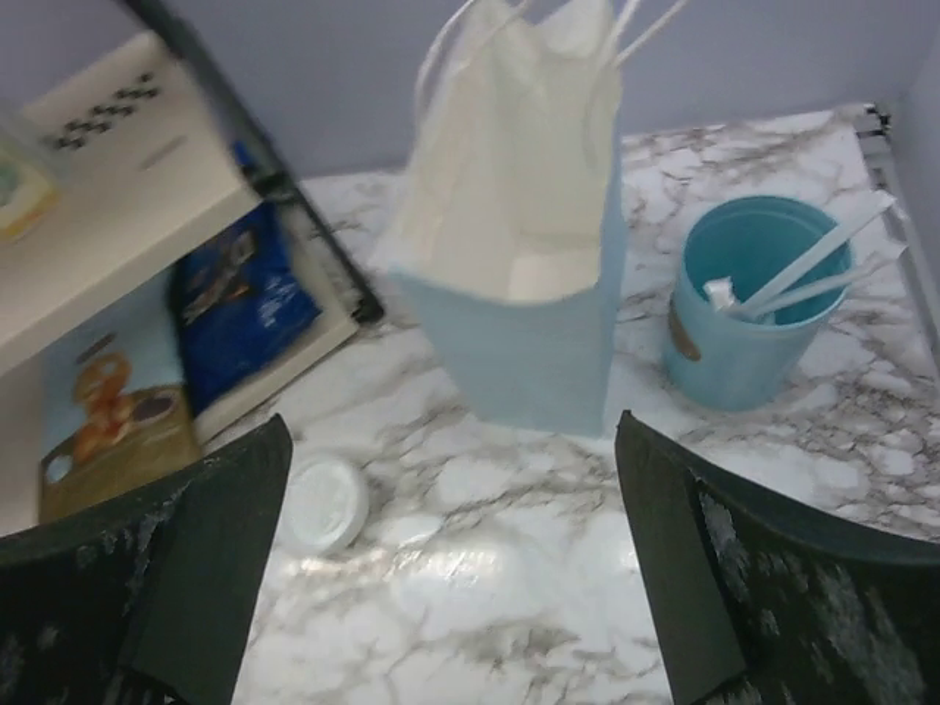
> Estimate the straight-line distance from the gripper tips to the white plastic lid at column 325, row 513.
~0.40 m
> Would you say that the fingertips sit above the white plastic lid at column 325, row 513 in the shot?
yes
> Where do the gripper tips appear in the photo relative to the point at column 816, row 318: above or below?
below
